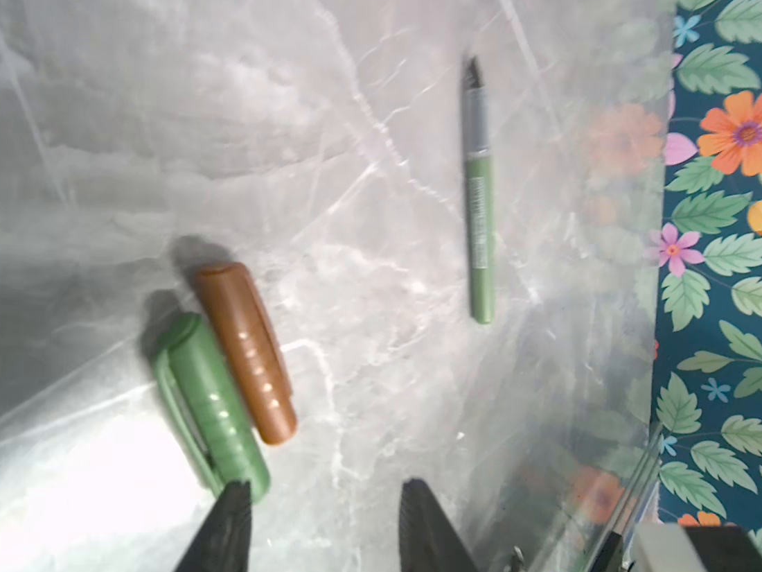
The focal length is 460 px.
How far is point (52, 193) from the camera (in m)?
0.105
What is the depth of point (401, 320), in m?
0.200
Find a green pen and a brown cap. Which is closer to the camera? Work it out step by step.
Green pen: at (474, 92), depth ≈ 21.6 cm
Brown cap: at (224, 283), depth ≈ 12.5 cm
Compare the depths: 12.5 < 21.6
Closer: brown cap
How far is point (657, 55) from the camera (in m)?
0.463
